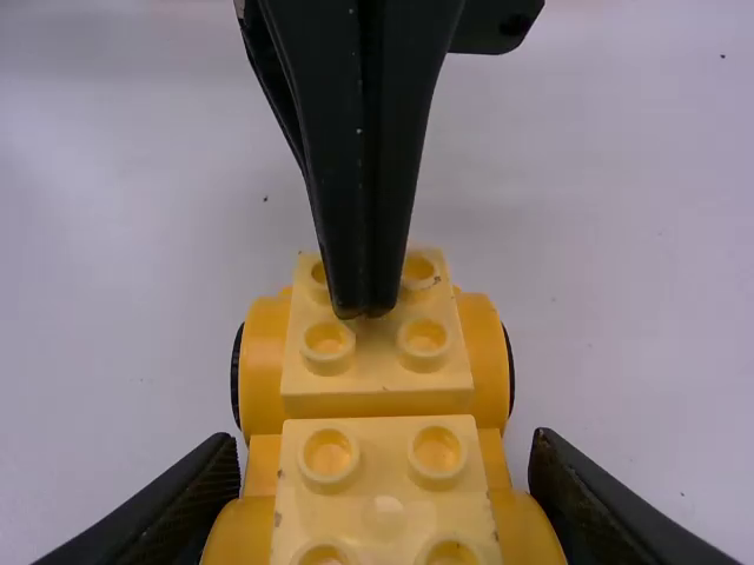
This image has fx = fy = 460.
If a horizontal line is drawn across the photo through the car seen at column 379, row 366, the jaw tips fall below it.
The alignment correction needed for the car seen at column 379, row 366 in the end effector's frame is 0 millimetres left and 25 millimetres up.
